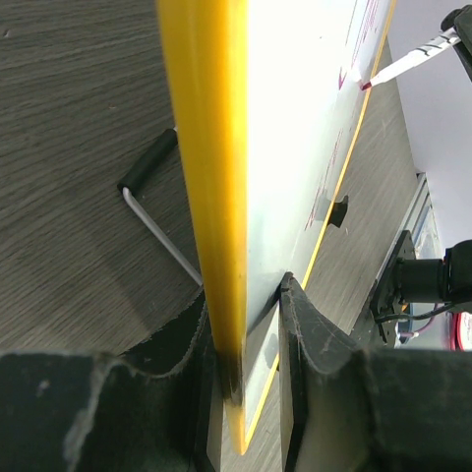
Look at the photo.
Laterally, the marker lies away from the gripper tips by 0.13 m right.
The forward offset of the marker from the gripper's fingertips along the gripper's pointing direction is 0.17 m.
